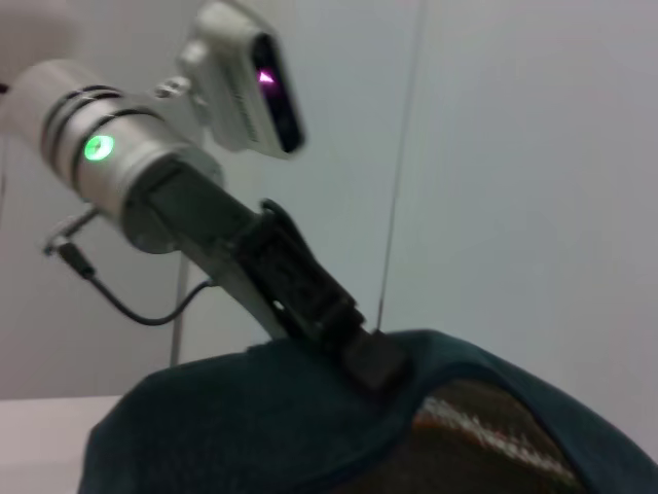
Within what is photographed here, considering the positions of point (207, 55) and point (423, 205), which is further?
point (423, 205)

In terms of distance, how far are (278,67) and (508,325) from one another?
262mm

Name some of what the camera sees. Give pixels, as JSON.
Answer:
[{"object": "bag", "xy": [258, 422]}]

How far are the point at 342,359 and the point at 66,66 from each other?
0.870ft

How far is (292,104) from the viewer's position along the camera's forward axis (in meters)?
0.376

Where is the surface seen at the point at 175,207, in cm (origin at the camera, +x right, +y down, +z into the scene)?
(-7.3, -1.9, 28.2)

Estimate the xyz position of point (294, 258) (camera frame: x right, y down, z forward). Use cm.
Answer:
(-1.6, 0.4, 24.0)

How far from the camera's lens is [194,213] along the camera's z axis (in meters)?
0.276

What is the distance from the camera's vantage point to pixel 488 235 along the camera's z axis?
498 mm

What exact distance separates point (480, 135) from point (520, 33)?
3.19 inches

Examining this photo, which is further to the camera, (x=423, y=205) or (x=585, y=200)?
(x=423, y=205)

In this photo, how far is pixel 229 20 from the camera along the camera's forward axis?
35.0cm

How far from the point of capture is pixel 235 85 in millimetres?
363

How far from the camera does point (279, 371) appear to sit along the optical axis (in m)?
0.213

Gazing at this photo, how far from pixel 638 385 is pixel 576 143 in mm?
161

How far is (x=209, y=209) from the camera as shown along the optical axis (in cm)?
27.4

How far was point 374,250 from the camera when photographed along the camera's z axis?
25.69 inches
